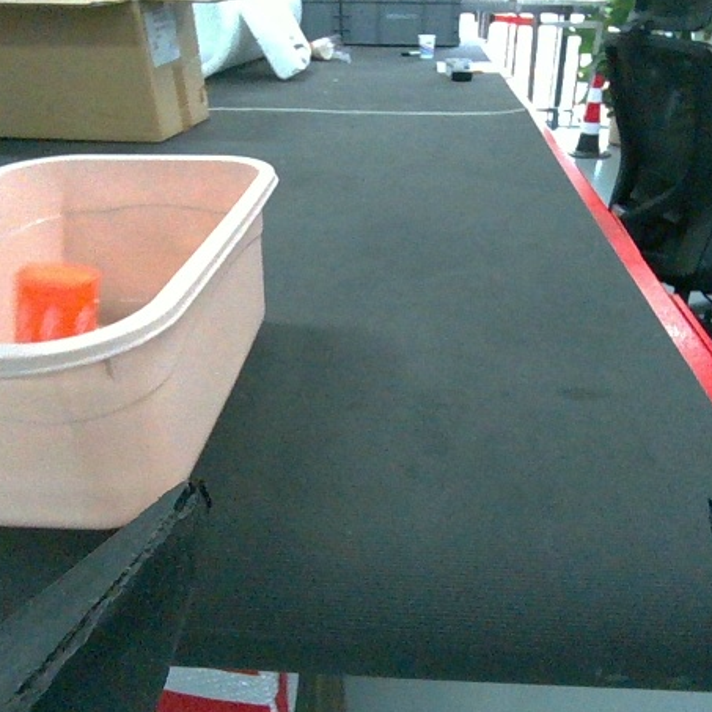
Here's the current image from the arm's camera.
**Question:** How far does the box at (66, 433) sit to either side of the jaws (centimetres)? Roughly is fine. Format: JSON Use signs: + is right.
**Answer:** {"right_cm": -18}

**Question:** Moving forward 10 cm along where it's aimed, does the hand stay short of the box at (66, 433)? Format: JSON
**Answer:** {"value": true}

